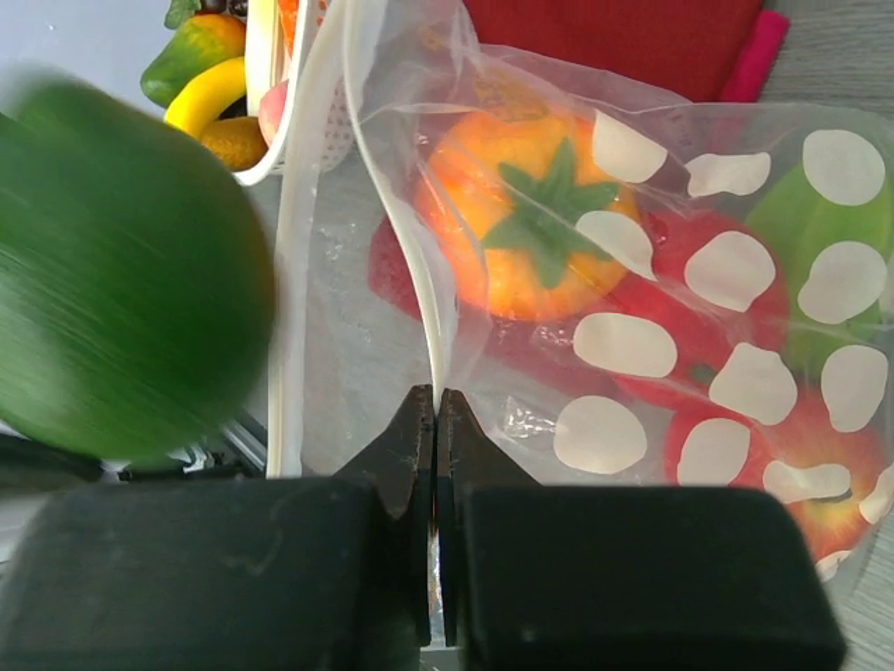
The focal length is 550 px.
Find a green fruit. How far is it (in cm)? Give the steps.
Position in the image: (206, 41)
Edges: (176, 33), (202, 72)
Apparent span = √((202 - 176)² + (72 - 33)²) = 47 px
Physical span ≈ 4.6 cm
Depth = focal length × physical span / apparent span = 550 × 4.6 / 47 = 53.8 cm
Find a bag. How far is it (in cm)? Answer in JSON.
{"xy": [741, 294], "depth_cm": 23.0}
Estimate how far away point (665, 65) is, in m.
0.27
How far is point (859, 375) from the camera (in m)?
0.23
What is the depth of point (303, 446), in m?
0.55
